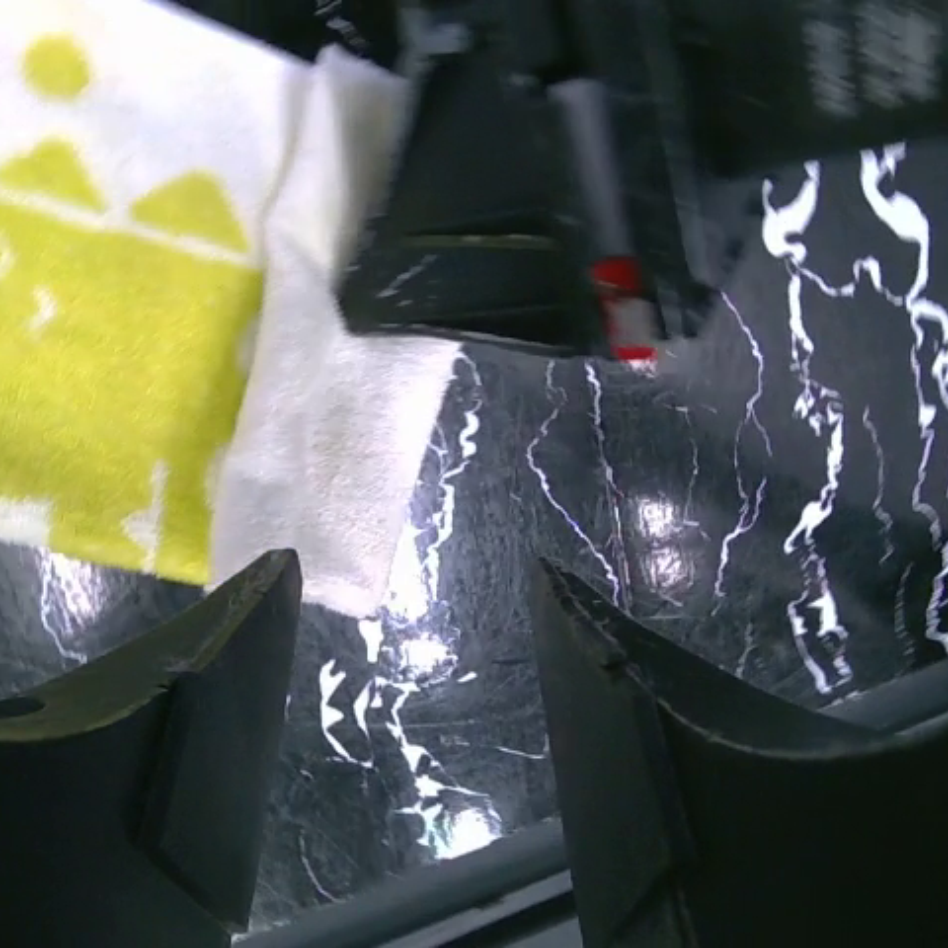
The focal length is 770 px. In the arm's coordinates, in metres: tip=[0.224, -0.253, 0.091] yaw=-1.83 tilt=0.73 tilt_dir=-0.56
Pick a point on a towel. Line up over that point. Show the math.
Towel: pixel (40, 251)
Where the gripper would land: (358, 515)
Offset right in the picture ≈ -0.076 m
Offset up in the picture ≈ 0.067 m
Picture right, in the arm's axes = (cos(yaw), sin(yaw)) = (cos(-1.83), sin(-1.83)) = (-0.256, -0.967)
Picture up, in the arm's axes = (-sin(yaw), cos(yaw)) = (0.967, -0.256)
Move = offset right · picture right + offset up · picture up = -0.076 · (-0.256, -0.967) + 0.067 · (0.967, -0.256) = (0.084, 0.056) m
Goal = tip + move = (0.224, -0.253) + (0.084, 0.056) = (0.308, -0.197) m
Length of the move = √(0.084² + 0.056²) = 0.101 m
Lined up before moving (within 0.02 m)? 0.101 ≥ 0.02, so no
